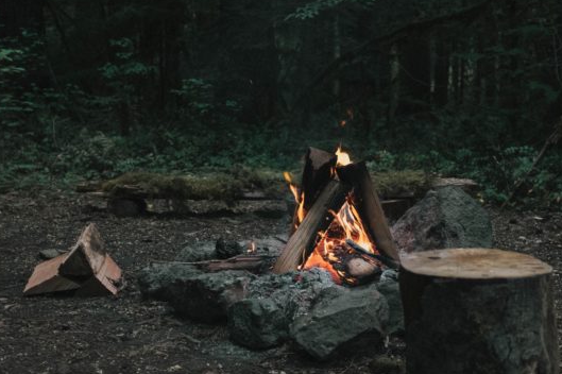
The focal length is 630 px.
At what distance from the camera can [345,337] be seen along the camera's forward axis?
3.96 m

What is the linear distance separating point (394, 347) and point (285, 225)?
12.9 feet

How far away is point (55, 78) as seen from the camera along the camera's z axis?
14.3 m

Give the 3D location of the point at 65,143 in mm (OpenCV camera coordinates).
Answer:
(-4130, -820, 12449)

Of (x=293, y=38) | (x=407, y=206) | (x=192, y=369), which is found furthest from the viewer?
(x=293, y=38)

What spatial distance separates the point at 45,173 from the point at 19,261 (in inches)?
181

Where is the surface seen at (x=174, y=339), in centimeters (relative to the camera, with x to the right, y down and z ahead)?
(-74, 106, 443)

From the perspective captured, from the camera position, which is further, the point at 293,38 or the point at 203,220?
the point at 293,38

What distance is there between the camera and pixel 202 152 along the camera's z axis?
40.7 feet

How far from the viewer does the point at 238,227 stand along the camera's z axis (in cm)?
791

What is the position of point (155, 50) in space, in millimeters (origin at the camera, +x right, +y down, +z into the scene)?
(-2837, -3097, 14670)

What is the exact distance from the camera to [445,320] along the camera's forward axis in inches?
106

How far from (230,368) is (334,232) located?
1.82m

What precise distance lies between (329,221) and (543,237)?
331cm

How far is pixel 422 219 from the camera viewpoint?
556 cm

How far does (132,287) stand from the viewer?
5621mm

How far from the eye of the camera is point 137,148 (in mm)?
12313

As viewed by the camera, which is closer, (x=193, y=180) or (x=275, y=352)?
(x=275, y=352)

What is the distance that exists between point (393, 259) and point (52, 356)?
2582 mm

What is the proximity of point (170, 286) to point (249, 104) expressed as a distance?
30.9 feet

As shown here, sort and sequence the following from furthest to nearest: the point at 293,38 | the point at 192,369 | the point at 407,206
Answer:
1. the point at 293,38
2. the point at 407,206
3. the point at 192,369

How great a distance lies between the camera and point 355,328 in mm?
3996

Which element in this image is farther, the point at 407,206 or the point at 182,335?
the point at 407,206
